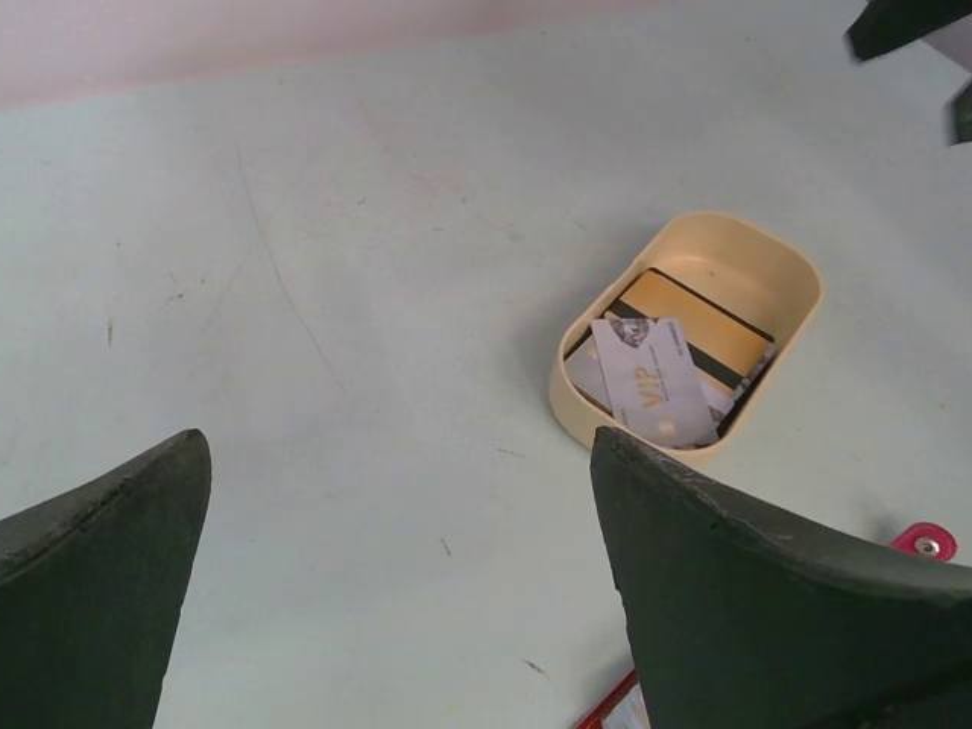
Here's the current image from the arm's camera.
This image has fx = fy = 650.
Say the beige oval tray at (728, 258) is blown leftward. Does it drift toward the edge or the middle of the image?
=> the middle
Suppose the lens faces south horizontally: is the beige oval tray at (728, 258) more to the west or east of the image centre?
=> west
